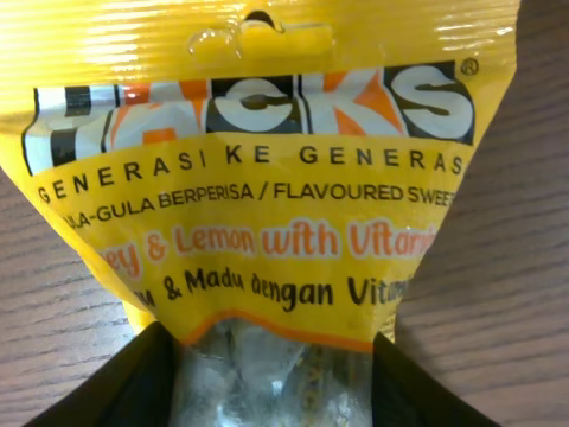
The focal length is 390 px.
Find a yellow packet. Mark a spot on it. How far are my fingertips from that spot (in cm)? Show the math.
Where the fingertips would meet: pixel (257, 353), depth ≈ 9.5 cm
Yellow packet: pixel (234, 140), depth ≈ 8.0 cm
Ahead = object depth - fingertip depth = 8.0 - 9.5 = -1.5 cm
Right of the fingertips ≈ -0.5 cm
Down from the fingertips ≈ -5.0 cm
Straight-line distance = √(ahead² + right² + down²) = √((-1.5)² + (-0.5)² + (-5.0)²) = 5.2 cm
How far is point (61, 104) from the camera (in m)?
0.09
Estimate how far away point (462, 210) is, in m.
0.11
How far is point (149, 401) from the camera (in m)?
0.08
